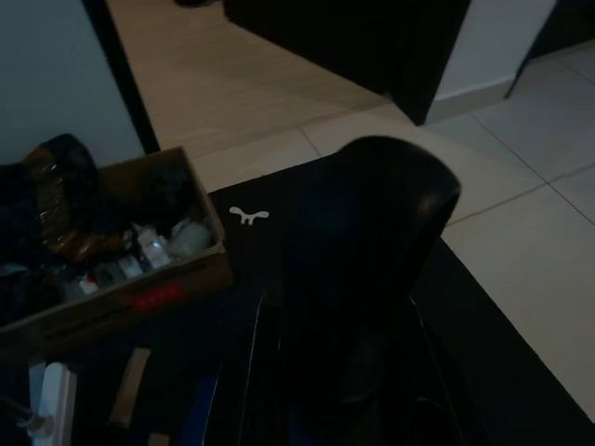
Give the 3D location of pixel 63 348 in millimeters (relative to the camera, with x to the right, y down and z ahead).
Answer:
(-491, 278, 787)

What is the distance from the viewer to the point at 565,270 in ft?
2.963

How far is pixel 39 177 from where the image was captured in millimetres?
738

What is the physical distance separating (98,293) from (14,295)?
0.181 m

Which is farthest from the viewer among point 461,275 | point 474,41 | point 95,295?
point 474,41

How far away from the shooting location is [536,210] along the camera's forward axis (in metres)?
1.025

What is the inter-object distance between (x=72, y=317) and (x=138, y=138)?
1.355ft

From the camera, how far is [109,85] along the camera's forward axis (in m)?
0.761

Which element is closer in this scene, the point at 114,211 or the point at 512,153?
the point at 114,211

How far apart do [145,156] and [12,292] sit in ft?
1.269

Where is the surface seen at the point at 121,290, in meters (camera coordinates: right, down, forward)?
(-0.332, 0.139, 0.708)

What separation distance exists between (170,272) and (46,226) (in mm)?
264

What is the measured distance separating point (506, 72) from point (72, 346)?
4.838 ft

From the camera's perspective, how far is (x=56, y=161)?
744 millimetres

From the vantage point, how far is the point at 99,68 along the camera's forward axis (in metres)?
0.732

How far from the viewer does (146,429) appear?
713 mm

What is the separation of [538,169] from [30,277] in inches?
52.90

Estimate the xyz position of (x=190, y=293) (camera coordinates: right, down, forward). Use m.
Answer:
(-0.235, 0.168, 0.828)

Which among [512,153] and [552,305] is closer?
[552,305]

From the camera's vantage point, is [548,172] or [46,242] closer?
[46,242]

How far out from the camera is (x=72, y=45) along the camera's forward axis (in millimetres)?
683

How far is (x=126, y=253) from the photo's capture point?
794mm

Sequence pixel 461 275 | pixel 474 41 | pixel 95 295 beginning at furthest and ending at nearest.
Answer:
pixel 474 41, pixel 461 275, pixel 95 295
